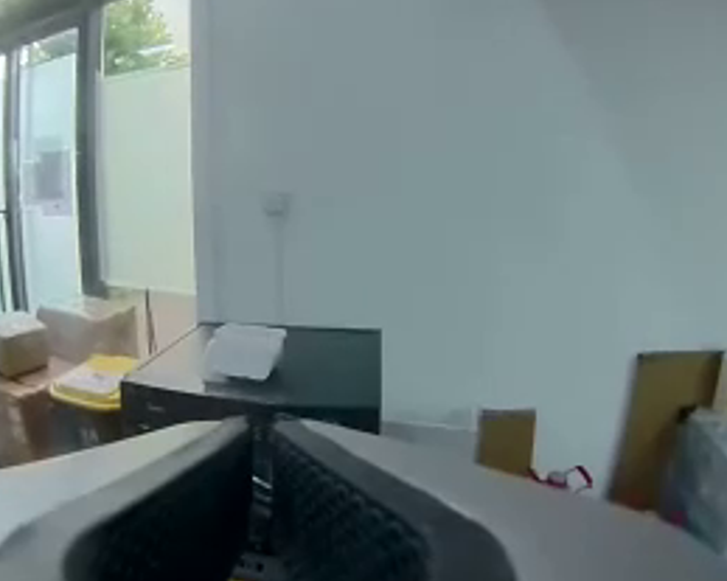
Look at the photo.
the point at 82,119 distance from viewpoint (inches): 79.8
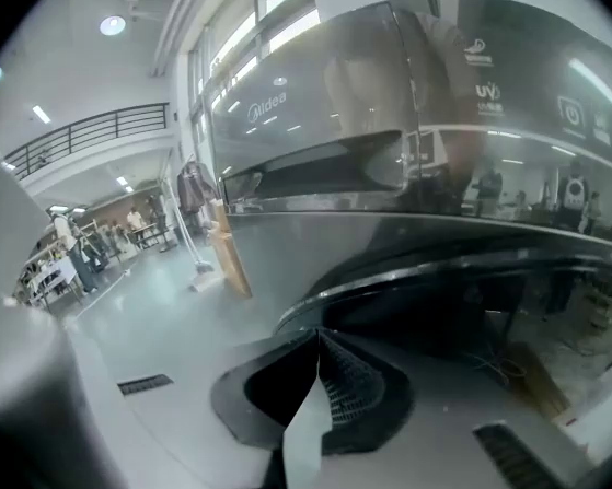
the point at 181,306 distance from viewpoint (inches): 44.9
